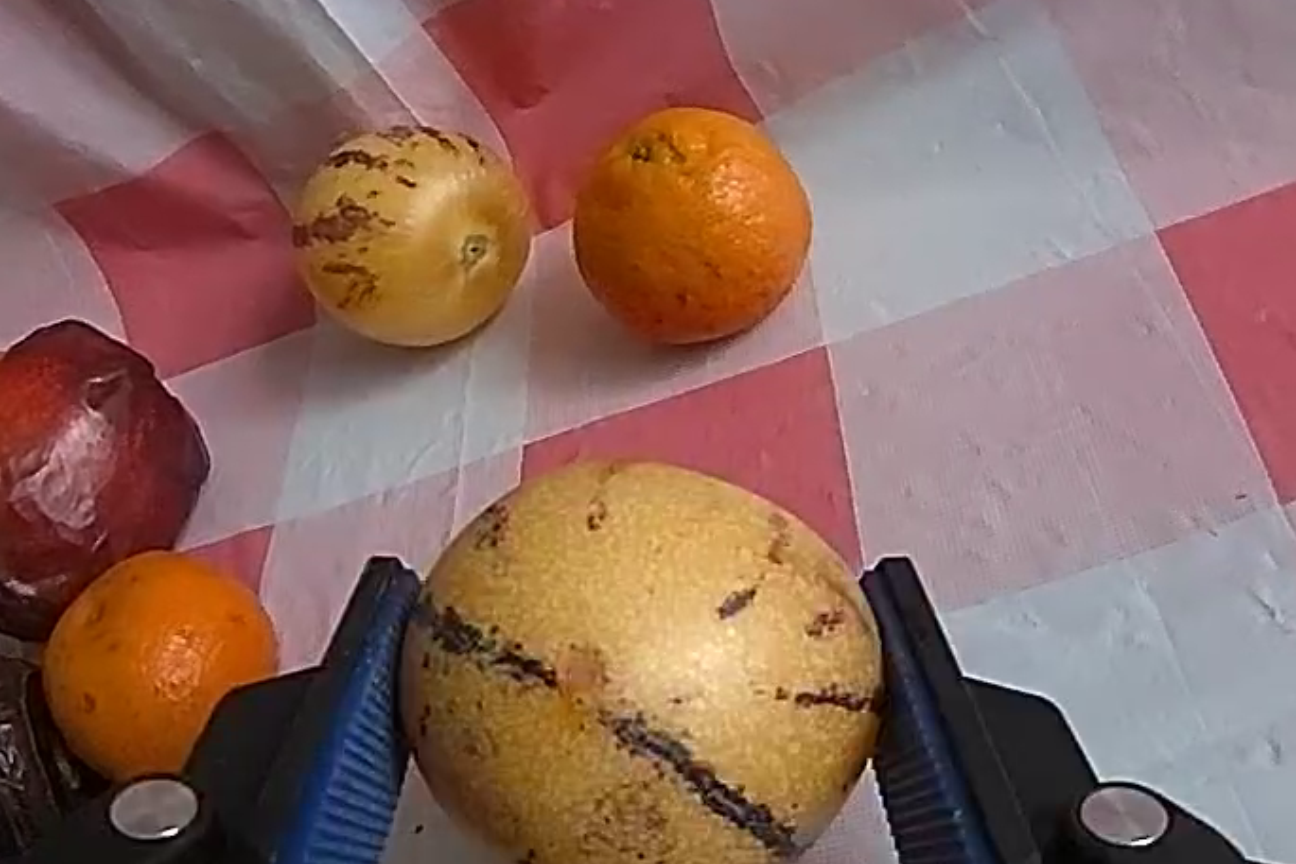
How about the smaller melon at (417, 237), does it exceed 11cm across?
No
Which is the closer of the two, the streaked yellow melon at (644, 687) or the smaller melon at (417, 237)?
Should be the streaked yellow melon.
